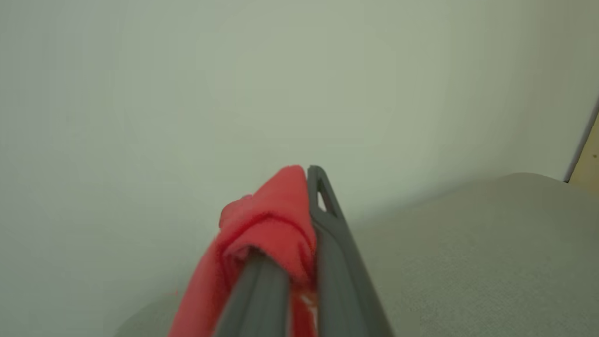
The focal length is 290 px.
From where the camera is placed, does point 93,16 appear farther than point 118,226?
No

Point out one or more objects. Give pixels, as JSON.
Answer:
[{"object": "red clothing", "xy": [266, 231]}]

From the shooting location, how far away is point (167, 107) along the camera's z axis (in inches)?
14.57

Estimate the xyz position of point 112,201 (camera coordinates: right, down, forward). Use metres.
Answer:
(-0.265, 0.046, 0.402)

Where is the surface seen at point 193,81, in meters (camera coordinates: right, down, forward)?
(-0.134, -0.112, 0.366)

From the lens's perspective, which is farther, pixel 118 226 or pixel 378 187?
pixel 378 187

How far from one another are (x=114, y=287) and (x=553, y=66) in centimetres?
98.0

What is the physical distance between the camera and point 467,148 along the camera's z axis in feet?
2.162

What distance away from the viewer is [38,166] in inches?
13.47

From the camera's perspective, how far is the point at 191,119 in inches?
15.34

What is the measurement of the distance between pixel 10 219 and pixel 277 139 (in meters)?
0.377

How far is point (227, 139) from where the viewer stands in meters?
0.426

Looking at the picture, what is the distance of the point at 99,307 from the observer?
456 millimetres

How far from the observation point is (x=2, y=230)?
1.180ft

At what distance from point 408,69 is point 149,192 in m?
0.456

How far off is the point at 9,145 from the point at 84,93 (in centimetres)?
10.9

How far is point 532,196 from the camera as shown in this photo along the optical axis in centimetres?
52.9

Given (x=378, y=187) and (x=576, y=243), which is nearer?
(x=576, y=243)
